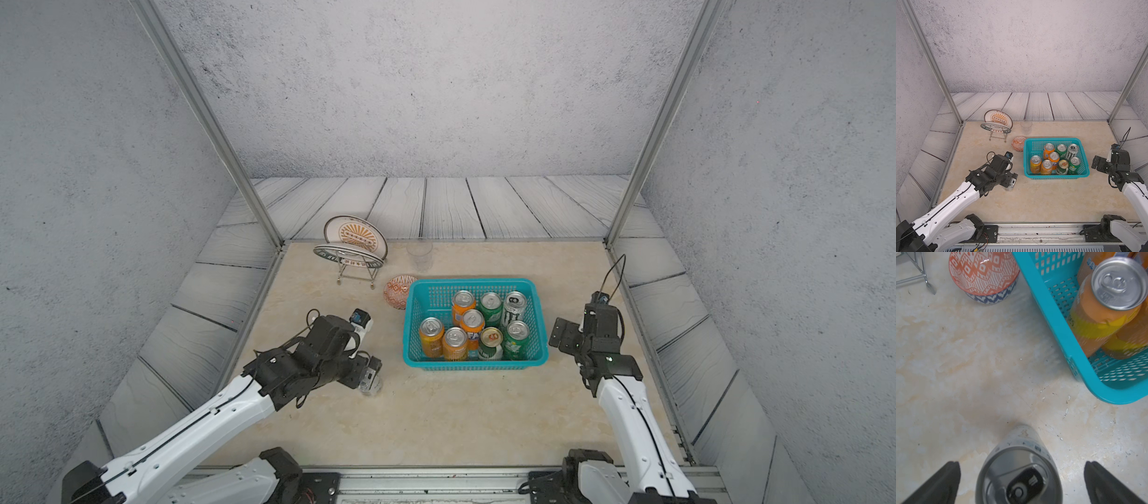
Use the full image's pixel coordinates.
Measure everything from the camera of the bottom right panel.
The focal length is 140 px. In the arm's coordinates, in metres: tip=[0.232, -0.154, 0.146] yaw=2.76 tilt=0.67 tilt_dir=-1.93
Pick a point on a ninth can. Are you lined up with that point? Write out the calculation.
Ninth can: at (1018, 470)
Going straight down, the gripper lands at: (1017, 464)
Error right in the picture ≈ 0.001 m
Error up in the picture ≈ -0.002 m
Picture right, in the arm's axes = (cos(yaw), sin(yaw)) = (cos(2.76), sin(2.76)) = (-0.928, 0.372)
Picture up, in the arm's axes = (-sin(yaw), cos(yaw)) = (-0.372, -0.928)
Move = error right · picture right + error up · picture up = 0.001 · (-0.928, 0.372) + (-0.002) · (-0.372, -0.928) = (0.000, 0.002) m
New position = tip + move = (0.232, -0.154) + (0.000, 0.002) = (0.232, -0.152) m
Distance to move = √(0.000² + 0.002²) = 0.002 m
Lined up (within 0.02 m)? 0.002 < 0.02, so yes
